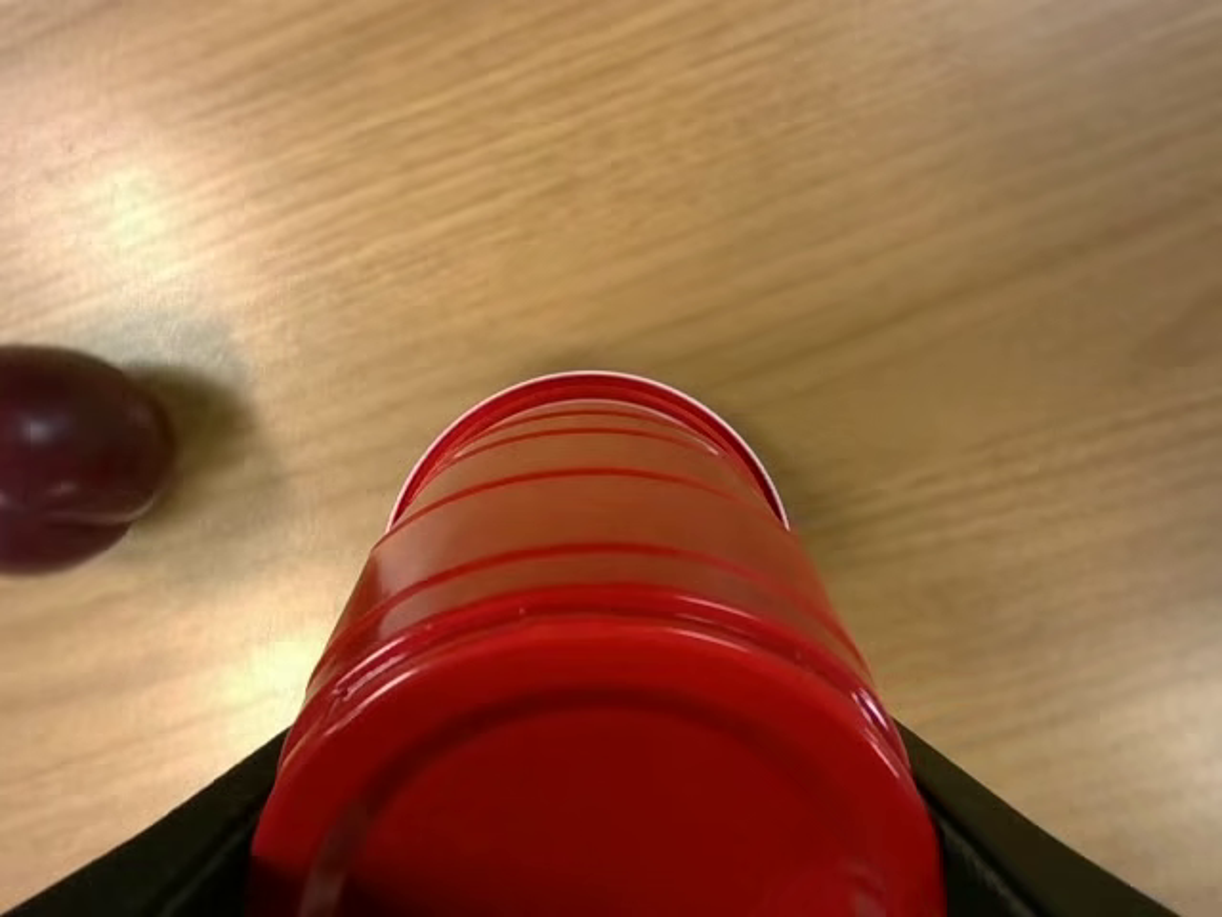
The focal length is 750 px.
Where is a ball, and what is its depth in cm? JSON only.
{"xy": [75, 461], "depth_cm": 15.5}
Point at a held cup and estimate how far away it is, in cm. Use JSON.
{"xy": [594, 709], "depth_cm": 6.0}
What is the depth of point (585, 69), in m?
0.181
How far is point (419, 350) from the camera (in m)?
0.187
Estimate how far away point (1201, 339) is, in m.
0.179
